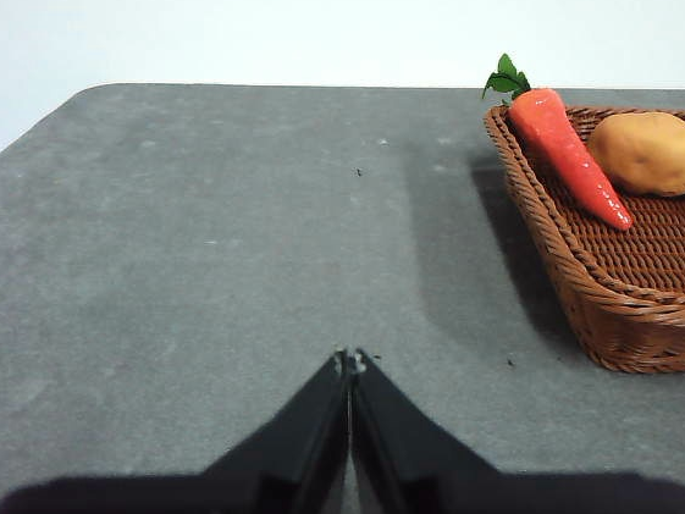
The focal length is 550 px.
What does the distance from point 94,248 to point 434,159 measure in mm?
306

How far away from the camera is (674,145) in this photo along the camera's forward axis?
0.406 m

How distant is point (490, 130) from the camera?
429 mm

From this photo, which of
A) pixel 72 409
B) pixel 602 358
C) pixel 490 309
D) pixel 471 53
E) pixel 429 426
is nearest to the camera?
pixel 429 426

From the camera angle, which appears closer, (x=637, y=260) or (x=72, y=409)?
(x=72, y=409)

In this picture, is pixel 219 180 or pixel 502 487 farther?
pixel 219 180

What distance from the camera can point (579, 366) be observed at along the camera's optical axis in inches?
11.69

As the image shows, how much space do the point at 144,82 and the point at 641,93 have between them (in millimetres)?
638

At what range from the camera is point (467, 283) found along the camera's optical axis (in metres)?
0.358

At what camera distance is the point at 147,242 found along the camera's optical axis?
388mm

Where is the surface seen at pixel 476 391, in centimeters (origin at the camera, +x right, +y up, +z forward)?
(6.8, -6.8, 28.0)

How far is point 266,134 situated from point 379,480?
512mm

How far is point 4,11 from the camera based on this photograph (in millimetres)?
664

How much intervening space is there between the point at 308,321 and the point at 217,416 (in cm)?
8.0

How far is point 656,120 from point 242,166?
33.8 cm

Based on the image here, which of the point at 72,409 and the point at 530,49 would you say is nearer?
the point at 72,409

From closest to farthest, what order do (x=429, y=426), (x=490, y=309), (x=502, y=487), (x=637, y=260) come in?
(x=502, y=487)
(x=429, y=426)
(x=490, y=309)
(x=637, y=260)

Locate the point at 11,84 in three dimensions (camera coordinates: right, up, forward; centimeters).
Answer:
(-41.7, 21.8, 70.8)

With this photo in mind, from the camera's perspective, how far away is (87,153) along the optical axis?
512mm

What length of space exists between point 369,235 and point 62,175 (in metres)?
0.269

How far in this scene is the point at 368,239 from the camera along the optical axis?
40.0cm

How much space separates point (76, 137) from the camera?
1.803ft

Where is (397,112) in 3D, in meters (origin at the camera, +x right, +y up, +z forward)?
(0.063, 0.166, 0.635)
